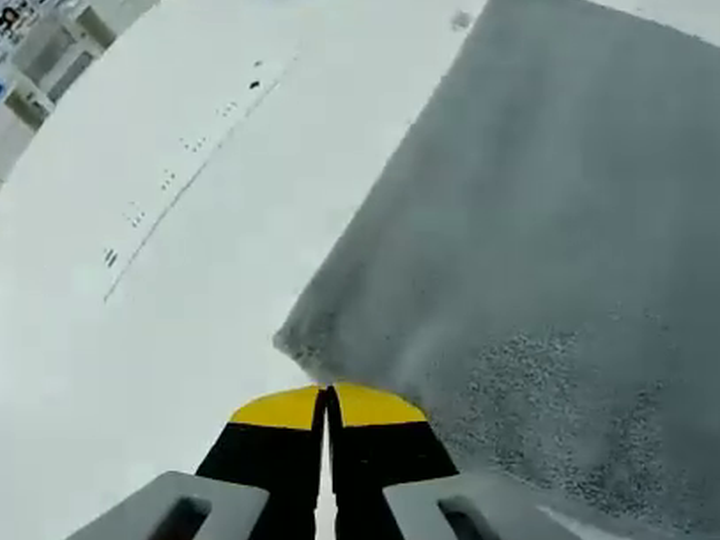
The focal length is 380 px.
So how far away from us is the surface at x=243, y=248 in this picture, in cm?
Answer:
23.3 centimeters
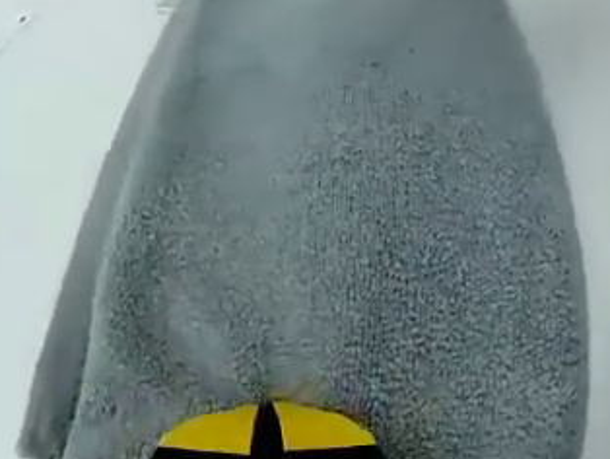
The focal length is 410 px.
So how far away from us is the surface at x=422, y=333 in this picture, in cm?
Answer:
11.6 centimeters
